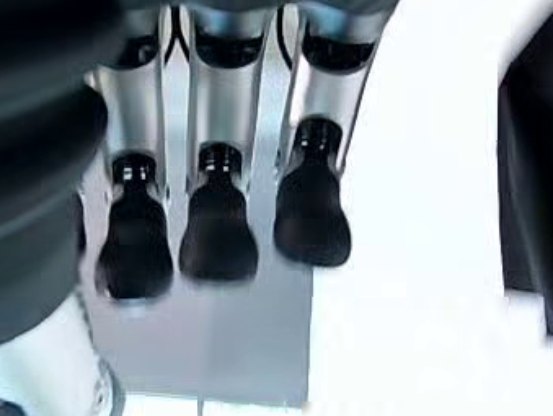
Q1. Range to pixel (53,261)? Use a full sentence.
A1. The camera's distance to pixel (53,261) comes out to 9.2 centimetres.

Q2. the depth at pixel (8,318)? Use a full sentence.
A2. The estimated depth of pixel (8,318) from the camera is 9.9 centimetres.

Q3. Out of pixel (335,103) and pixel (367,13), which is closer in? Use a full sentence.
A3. Measured from the camera, the closer of pixel (335,103) and pixel (367,13) is pixel (367,13).

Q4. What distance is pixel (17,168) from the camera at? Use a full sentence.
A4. Measured from the camera, pixel (17,168) is 6.6 centimetres away.

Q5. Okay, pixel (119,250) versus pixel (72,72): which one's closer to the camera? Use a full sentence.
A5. Of pixel (119,250) and pixel (72,72), the one in front from the camera's view is pixel (72,72).

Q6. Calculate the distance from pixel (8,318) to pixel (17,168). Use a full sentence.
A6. The Euclidean distance from pixel (8,318) to pixel (17,168) measures 4.9 centimetres.

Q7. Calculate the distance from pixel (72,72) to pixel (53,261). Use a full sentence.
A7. The 3D distance between pixel (72,72) and pixel (53,261) comes to 4.3 centimetres.

